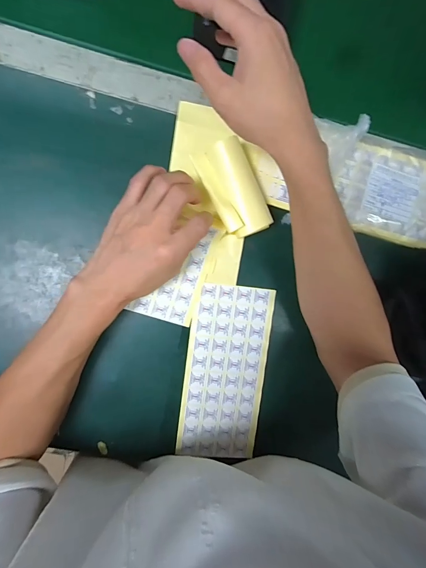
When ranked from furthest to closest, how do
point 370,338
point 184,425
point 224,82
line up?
point 184,425, point 370,338, point 224,82

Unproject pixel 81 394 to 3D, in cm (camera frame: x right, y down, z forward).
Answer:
(-14.9, 12.5, 35.7)

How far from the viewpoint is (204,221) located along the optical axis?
0.967 feet

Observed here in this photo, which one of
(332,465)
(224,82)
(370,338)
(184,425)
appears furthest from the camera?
(184,425)

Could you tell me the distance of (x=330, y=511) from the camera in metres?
0.24

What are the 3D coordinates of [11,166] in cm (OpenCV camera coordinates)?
(-21.1, -12.3, 33.0)

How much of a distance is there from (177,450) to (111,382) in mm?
114

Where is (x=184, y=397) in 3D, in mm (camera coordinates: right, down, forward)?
(-34, 134, 373)

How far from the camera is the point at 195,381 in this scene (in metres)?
0.37

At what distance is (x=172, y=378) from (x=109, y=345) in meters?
0.08

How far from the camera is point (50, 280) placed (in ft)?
1.13

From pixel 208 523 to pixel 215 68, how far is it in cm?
33.8

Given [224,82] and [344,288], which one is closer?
[224,82]

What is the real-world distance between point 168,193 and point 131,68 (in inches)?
6.57

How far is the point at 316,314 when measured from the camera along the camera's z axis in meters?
0.33

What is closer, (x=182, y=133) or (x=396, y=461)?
(x=396, y=461)

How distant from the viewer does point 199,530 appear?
23.0 centimetres

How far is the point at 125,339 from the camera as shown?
0.36 metres

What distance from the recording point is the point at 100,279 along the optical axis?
0.956 ft

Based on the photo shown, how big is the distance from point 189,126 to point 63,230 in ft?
0.58

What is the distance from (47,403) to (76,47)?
361mm

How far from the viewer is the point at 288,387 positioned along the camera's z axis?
369 mm

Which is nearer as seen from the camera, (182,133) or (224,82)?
(224,82)
